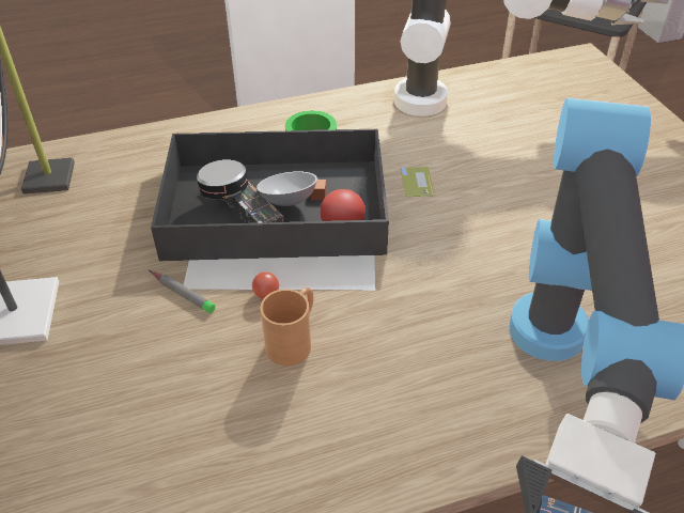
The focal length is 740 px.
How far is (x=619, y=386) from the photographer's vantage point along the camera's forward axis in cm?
76.5

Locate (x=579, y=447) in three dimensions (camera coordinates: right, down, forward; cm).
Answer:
(23.9, 19.2, 74.1)

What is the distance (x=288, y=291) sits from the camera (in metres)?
1.051

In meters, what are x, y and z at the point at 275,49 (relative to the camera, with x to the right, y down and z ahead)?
(-0.242, -0.748, 2.663)

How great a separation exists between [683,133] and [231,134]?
35.39 inches

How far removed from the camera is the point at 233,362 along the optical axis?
1072 mm

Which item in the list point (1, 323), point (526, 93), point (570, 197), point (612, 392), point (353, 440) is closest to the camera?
point (612, 392)

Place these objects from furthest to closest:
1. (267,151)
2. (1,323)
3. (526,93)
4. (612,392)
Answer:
(526,93) > (267,151) > (1,323) > (612,392)

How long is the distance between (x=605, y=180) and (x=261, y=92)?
2.083 metres

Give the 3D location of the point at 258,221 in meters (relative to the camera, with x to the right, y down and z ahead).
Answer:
(-0.141, -0.058, 1.233)

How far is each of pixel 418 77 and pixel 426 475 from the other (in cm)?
84.3

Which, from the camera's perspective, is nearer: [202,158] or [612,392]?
[612,392]

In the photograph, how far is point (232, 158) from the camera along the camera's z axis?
1397 mm

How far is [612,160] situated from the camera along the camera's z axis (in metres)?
0.844

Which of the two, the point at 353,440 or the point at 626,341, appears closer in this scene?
the point at 626,341

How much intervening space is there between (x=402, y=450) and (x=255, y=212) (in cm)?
49.0

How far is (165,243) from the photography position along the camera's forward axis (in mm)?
1196

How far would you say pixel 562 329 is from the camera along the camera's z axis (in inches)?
41.52

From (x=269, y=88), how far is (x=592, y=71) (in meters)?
1.404

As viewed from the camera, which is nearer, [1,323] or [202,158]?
[1,323]

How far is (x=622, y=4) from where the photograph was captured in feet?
4.203

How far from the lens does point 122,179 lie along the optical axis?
1.383m

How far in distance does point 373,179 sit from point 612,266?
2.050 feet
